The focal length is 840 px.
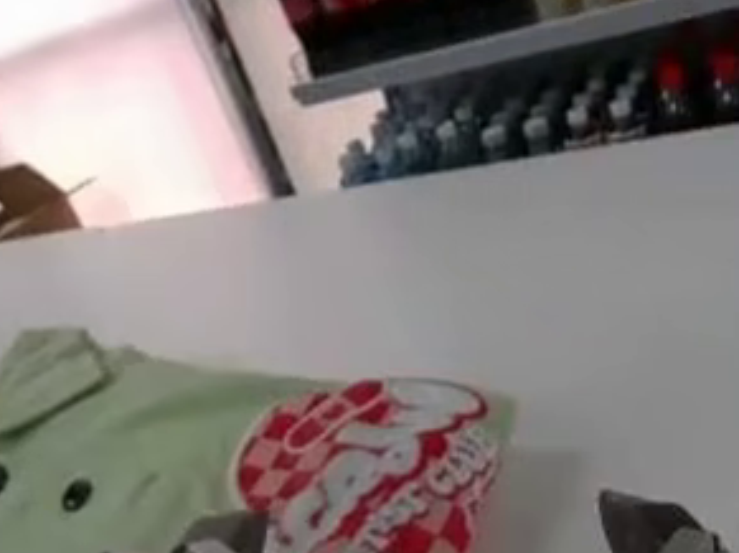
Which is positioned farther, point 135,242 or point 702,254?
point 135,242

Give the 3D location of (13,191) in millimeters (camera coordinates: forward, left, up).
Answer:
(2860, 1164, 274)

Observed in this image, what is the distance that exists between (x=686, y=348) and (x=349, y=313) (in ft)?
0.652

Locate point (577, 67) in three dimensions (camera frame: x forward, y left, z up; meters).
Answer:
(1.469, -0.362, 0.361)

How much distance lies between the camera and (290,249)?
1.939 feet

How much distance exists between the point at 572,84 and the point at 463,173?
2.989 feet

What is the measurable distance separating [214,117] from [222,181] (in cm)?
20.4

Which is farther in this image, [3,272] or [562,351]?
[3,272]

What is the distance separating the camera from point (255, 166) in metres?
2.397

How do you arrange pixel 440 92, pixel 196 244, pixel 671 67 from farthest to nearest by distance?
pixel 440 92
pixel 671 67
pixel 196 244

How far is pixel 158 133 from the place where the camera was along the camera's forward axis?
2.571m

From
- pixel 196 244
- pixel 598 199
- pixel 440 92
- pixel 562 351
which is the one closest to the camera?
pixel 562 351

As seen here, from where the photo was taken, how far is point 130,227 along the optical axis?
792mm

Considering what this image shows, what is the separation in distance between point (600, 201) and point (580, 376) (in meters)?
0.163

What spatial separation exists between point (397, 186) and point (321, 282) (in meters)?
0.129

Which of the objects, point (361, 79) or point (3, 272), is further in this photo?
point (361, 79)

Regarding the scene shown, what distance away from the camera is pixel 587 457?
300 millimetres

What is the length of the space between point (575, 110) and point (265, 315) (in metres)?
0.896

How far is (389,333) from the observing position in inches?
17.17

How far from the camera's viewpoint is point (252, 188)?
98.72 inches

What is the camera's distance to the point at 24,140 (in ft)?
9.507

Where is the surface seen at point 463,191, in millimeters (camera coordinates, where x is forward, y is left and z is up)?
(566, -63, 56)

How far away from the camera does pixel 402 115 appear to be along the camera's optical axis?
1660mm
